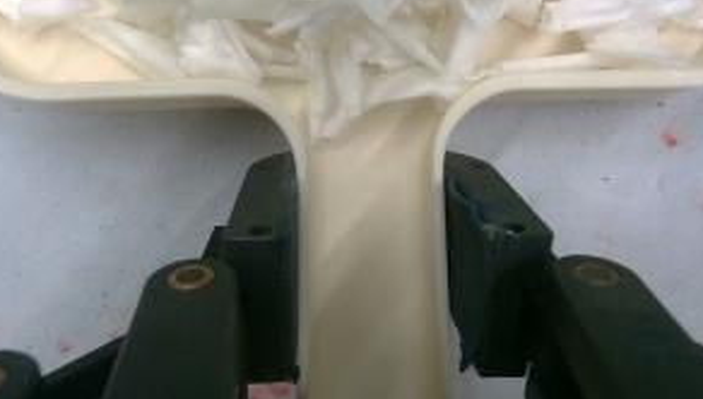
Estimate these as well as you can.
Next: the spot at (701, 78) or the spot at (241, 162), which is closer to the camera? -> Closer: the spot at (701, 78)
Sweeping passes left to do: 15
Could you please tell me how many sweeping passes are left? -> There are 15 sweeping passes left to do.
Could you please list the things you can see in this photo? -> I can see a cream pan-like object with a handle, crumpled white scraps, dark gripper jaws and a pale surface with small red marks.
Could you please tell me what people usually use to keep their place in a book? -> A bookmark
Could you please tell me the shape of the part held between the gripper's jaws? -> A long, straight strip
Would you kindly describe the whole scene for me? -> A dark gripper is holding a cream-coloured object by its handle, with a jaw on either side. The wider part of the object carries a pile of crumpled white scraps. Beneath it is a pale surface with a few small reddish marks.
